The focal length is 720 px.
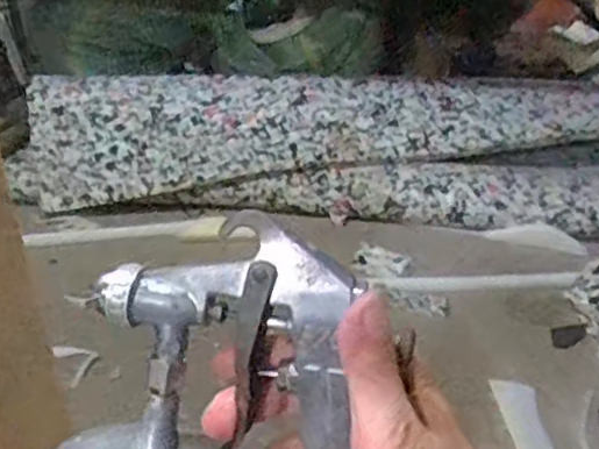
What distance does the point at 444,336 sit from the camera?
1.42m

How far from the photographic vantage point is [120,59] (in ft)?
7.01

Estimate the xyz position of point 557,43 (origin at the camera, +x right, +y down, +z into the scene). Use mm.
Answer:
(938, -657, 2575)

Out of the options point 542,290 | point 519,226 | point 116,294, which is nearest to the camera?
point 116,294

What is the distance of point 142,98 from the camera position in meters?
1.91

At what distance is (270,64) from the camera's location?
2.08 meters

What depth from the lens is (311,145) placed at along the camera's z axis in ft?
5.95

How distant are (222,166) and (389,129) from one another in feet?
1.40

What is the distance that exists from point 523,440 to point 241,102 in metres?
1.11

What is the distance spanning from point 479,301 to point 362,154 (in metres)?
0.55

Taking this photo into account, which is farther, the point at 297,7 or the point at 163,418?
the point at 297,7

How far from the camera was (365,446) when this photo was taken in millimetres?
266

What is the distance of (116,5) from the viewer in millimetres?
2090

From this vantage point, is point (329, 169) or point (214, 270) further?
point (329, 169)

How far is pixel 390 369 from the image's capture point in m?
0.27

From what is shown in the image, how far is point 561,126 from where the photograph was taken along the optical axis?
1.77 metres

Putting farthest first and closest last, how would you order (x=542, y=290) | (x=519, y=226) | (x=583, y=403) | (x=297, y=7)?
(x=297, y=7) → (x=519, y=226) → (x=542, y=290) → (x=583, y=403)

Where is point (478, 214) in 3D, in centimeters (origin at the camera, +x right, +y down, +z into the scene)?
(43.3, -2.4, 172.1)

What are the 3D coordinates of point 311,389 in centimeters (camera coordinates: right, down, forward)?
(0.5, 6.8, 29.6)

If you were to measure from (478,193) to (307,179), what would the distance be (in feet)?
1.39

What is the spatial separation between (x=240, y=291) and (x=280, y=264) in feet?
0.07

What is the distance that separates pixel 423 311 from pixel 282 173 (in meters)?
0.55
